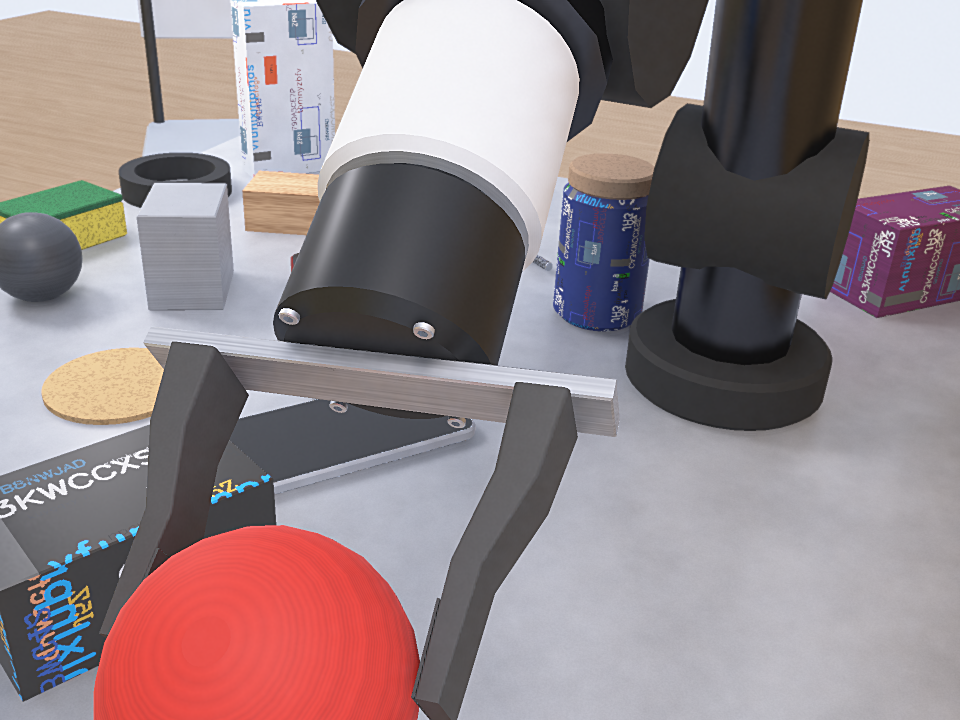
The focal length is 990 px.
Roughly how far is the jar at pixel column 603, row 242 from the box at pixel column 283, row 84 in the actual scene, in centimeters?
Straight line: 43.8 centimeters.
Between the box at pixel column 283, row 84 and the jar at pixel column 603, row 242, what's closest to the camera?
Looks like the jar.
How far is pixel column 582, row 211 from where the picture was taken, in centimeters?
Looks like 70.9 centimeters.
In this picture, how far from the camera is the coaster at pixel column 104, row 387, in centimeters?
I'd say 64.2 centimeters.
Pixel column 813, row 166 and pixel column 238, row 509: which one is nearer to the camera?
Pixel column 238, row 509 is in front.
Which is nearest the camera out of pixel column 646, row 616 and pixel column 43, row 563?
Pixel column 43, row 563 is in front.
